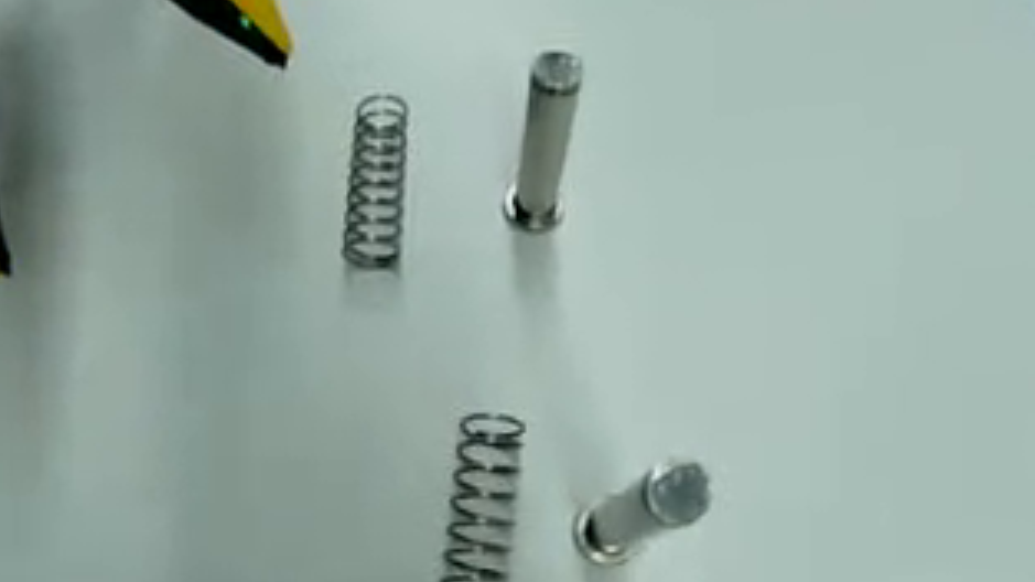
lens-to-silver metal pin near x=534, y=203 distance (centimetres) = 18.3
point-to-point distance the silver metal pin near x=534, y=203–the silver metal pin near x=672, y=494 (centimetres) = 9.9
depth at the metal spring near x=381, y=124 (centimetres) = 20.3
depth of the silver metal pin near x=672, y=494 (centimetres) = 11.0
